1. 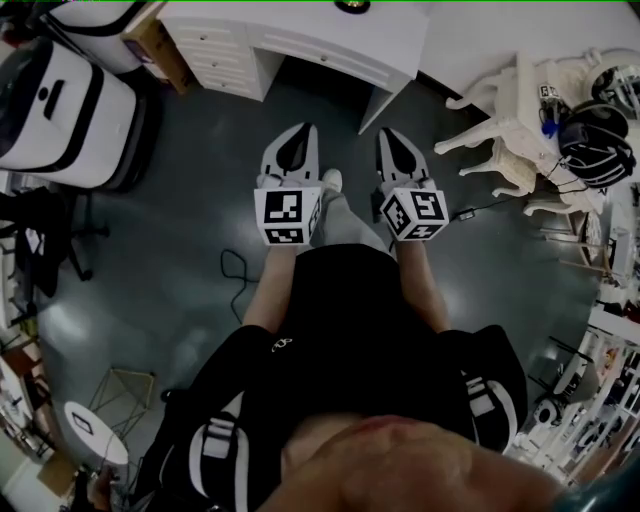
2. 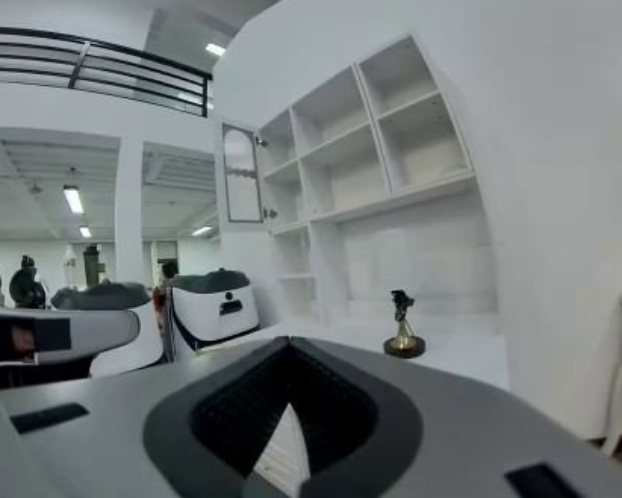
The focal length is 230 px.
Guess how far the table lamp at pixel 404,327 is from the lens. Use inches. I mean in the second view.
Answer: 26.8 inches
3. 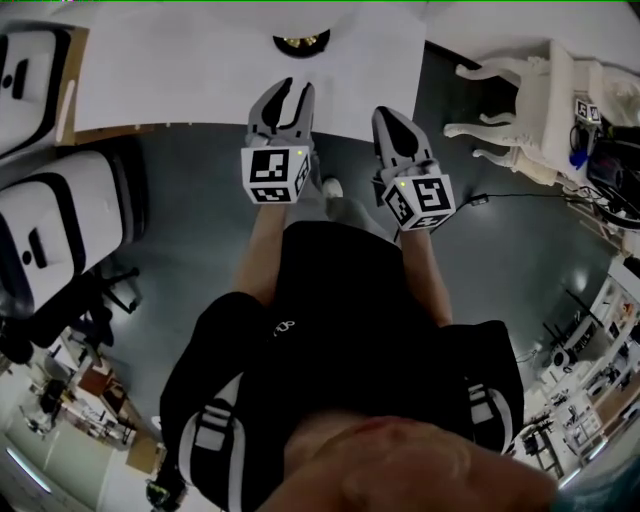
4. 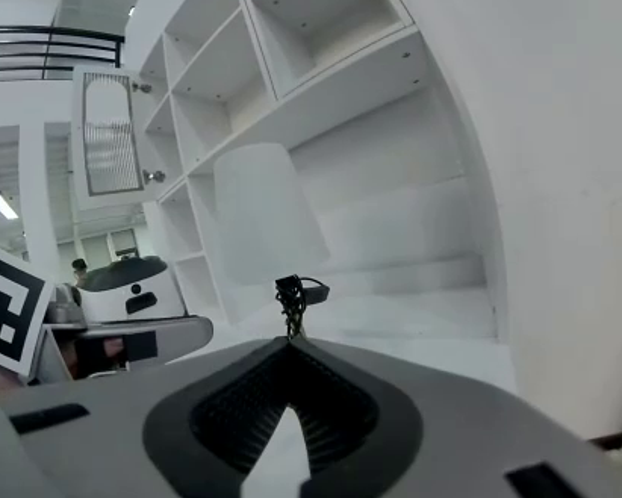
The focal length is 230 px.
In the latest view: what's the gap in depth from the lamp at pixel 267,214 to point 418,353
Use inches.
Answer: 4.1 inches
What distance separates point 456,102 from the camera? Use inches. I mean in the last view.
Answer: 10.5 inches
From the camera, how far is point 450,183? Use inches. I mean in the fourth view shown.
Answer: 19.8 inches
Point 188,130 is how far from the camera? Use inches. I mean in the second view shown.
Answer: 83.7 inches
